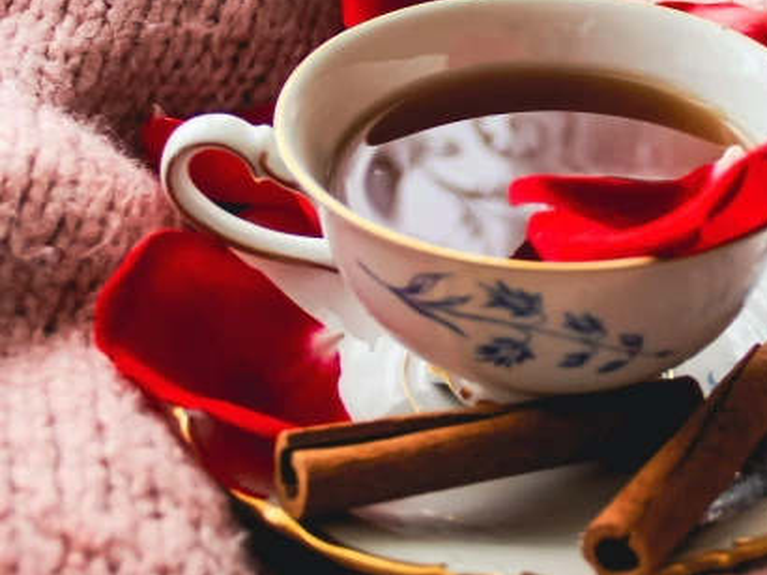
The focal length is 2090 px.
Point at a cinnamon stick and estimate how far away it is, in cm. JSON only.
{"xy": [474, 446], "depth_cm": 35.8}
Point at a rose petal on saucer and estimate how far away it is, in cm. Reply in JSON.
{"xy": [216, 338], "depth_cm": 38.6}
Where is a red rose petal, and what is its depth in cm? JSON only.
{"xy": [666, 206], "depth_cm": 37.0}
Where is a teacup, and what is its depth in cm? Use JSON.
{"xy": [494, 291], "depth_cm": 34.4}
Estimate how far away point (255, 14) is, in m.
0.436
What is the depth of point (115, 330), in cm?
37.2
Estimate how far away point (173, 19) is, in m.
0.429
